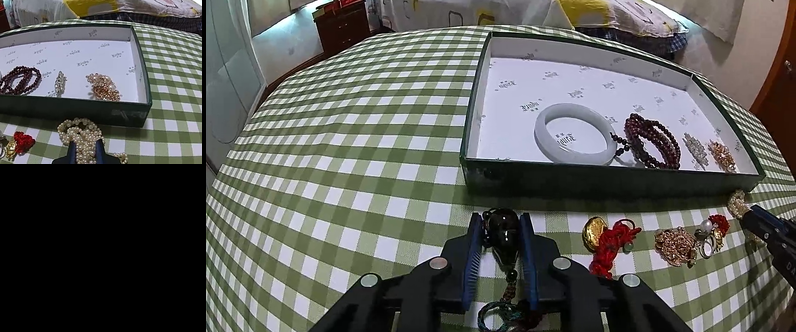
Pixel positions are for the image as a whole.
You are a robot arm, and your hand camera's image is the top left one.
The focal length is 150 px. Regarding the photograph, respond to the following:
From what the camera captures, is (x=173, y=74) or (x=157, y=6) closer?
(x=173, y=74)

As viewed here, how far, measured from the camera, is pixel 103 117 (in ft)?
0.447

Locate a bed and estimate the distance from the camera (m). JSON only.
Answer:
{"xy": [102, 1], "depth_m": 0.531}

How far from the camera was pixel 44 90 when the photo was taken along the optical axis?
0.186 meters

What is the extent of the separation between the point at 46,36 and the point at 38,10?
0.513 m

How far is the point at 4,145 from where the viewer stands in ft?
0.403

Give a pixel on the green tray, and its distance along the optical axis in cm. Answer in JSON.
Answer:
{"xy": [45, 107], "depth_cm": 13.4}

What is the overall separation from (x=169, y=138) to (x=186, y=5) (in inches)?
47.90

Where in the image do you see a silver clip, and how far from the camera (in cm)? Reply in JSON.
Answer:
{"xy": [60, 82], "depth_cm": 18.9}

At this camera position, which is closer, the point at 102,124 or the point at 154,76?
the point at 102,124

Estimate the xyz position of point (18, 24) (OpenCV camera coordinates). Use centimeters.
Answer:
(-97.0, -75.8, 157.1)

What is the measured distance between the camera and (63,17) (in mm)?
495

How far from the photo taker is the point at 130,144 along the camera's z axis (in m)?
0.129

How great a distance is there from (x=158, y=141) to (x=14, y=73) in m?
0.217

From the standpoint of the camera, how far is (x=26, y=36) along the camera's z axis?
1.011 ft

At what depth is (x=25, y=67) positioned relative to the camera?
218 millimetres

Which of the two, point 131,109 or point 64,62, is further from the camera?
point 64,62

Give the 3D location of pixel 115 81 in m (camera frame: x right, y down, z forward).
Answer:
(0.019, -0.002, 0.198)

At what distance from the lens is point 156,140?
0.431 feet

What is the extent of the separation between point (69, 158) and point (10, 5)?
2511 mm
